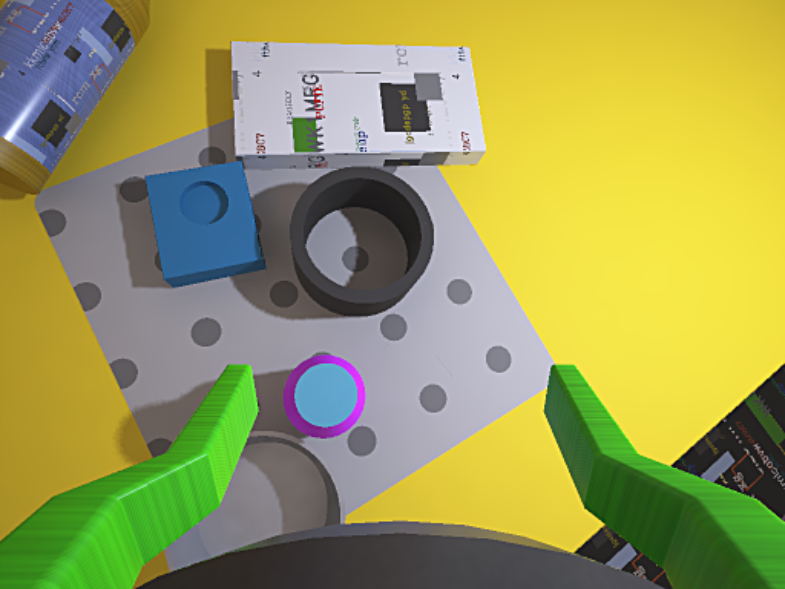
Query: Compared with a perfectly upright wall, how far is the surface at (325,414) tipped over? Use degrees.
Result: 90°
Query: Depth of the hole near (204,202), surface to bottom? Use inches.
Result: 0.3 inches
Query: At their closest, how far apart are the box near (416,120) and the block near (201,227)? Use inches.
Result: 0.2 inches
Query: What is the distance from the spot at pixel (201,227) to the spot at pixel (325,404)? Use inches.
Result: 6.3 inches
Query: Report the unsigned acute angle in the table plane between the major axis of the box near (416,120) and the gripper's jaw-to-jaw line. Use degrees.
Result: 6°
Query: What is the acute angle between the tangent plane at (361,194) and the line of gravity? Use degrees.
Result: 0°
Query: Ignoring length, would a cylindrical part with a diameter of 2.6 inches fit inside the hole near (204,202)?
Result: No
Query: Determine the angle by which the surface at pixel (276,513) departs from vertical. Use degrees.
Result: 90°
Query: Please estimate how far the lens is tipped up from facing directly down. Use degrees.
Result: 16°
